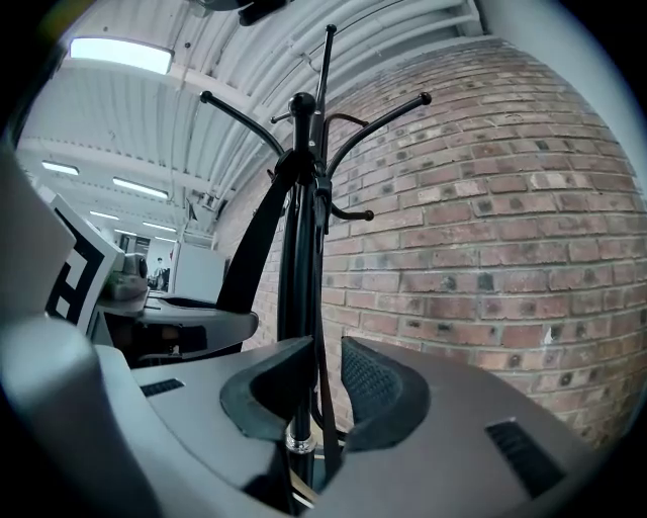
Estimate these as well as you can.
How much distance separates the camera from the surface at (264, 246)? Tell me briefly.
From where the picture was taken, the surface at (264, 246) is about 14.3 centimeters away.
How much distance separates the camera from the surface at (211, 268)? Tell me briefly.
From where the picture was taken, the surface at (211, 268) is about 140.8 centimeters away.
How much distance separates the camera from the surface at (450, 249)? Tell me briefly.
From where the picture was taken, the surface at (450, 249) is about 30.3 centimeters away.
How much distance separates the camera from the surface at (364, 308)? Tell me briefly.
From where the picture was taken, the surface at (364, 308) is about 43.2 centimeters away.
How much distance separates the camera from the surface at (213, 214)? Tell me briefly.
From where the picture was taken, the surface at (213, 214) is about 291.0 centimeters away.
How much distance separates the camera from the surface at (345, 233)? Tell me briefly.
From where the picture was taken, the surface at (345, 233) is about 52.7 centimeters away.
